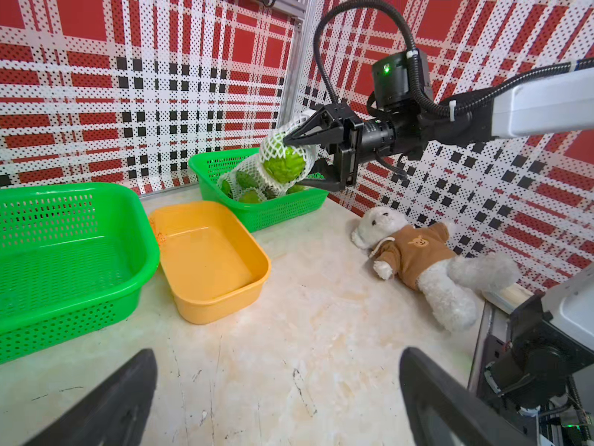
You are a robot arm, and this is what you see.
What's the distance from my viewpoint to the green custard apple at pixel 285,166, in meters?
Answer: 0.363
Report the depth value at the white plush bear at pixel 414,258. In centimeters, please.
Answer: 54.3
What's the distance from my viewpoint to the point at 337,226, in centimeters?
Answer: 70.5
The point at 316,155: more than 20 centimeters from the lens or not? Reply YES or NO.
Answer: YES
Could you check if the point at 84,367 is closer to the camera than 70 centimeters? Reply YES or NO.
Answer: YES
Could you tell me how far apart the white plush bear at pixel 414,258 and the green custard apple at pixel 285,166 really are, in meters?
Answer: 0.348
